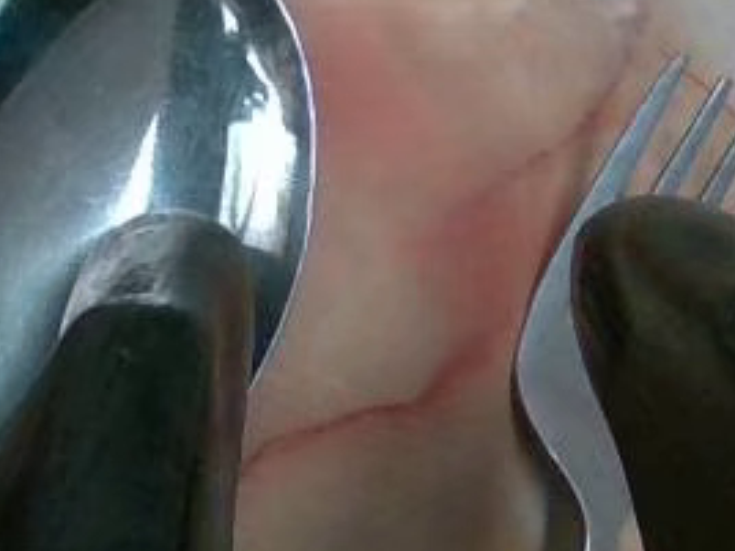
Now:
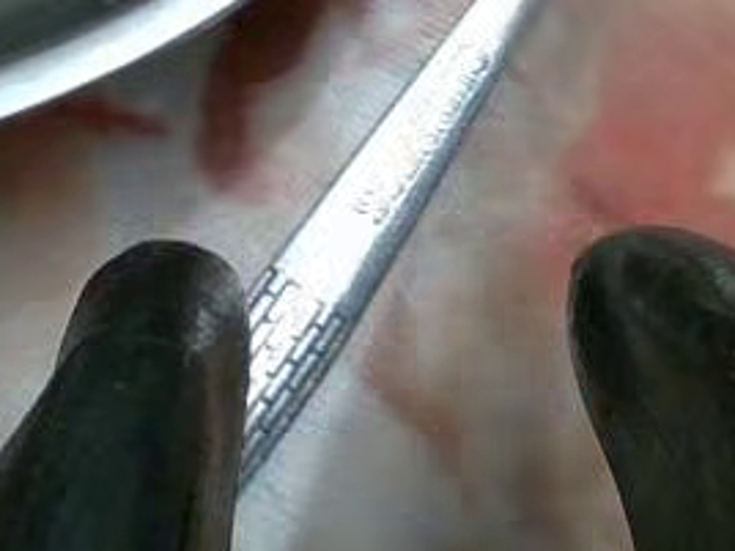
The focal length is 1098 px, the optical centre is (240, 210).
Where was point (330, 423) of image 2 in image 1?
out of view
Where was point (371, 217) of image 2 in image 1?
out of view
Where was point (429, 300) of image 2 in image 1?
out of view
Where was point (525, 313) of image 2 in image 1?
out of view
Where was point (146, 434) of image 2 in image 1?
on the gripper
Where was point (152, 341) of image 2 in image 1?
on the gripper
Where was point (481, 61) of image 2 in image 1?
out of view
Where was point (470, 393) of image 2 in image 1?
out of view
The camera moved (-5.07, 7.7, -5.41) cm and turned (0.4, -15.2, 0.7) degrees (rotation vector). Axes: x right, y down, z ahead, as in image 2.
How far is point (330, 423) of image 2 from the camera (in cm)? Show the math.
Match in image 1: out of view, so can't triangulate
Depth ~ 12.0 cm
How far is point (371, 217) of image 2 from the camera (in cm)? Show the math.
Match in image 1: out of view, so can't triangulate
Depth ~ 12.9 cm
